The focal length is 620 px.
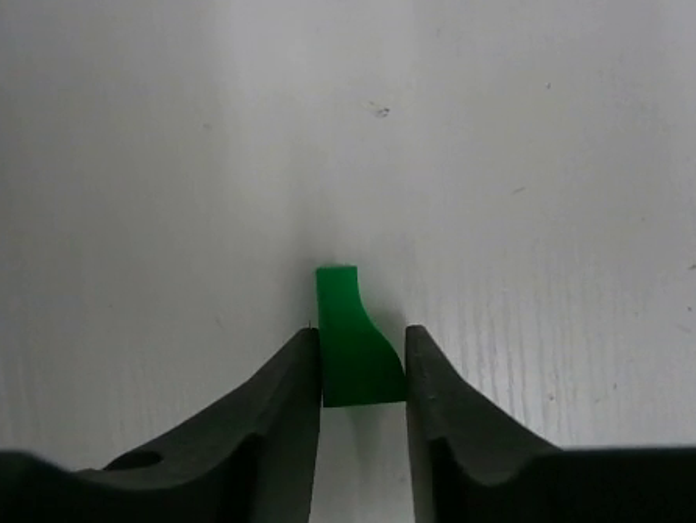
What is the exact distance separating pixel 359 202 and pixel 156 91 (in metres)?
0.057

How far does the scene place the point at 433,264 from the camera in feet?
0.516

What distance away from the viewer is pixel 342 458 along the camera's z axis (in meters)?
0.155

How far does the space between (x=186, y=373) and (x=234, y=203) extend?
1.71 inches

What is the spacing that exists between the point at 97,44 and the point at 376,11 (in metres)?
0.070

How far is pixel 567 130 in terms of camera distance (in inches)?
6.29

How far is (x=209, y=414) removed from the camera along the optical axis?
9.4cm

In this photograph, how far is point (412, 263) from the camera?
0.157 meters

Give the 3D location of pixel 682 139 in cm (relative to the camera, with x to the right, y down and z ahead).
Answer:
(9.1, -3.3, 16.1)

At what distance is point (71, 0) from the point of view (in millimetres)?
154

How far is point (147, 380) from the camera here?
0.503ft

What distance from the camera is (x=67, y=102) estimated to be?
15.4 cm

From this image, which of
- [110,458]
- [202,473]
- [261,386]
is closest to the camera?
[202,473]

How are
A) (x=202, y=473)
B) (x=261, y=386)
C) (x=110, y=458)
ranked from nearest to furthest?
(x=202, y=473), (x=261, y=386), (x=110, y=458)

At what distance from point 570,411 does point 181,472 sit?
118mm

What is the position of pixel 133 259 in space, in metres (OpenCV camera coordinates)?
(-0.052, 0.000, 0.154)

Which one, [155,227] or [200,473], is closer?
[200,473]

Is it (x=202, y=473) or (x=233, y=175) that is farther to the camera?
(x=233, y=175)

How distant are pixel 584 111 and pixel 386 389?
0.294 ft

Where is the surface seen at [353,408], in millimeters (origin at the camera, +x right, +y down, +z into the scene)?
(2, 37, 156)

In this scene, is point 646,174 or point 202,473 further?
point 646,174

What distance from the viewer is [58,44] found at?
154 mm
